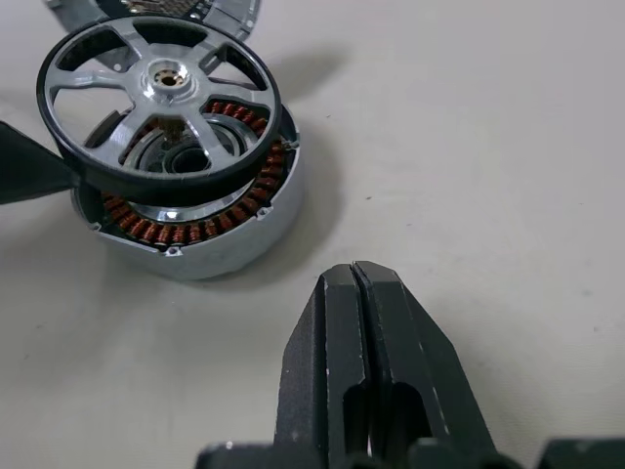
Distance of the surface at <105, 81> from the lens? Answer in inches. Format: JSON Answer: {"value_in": 5.5}
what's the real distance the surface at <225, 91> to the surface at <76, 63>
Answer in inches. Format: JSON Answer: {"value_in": 2.2}
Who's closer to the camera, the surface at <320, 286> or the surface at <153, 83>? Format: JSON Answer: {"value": "surface at <320, 286>"}
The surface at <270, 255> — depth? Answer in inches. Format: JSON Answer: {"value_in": 6.5}
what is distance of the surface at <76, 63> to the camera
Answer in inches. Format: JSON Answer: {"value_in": 5.6}
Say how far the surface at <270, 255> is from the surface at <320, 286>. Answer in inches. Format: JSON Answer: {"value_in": 3.4}
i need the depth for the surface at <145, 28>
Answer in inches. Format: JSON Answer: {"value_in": 6.0}
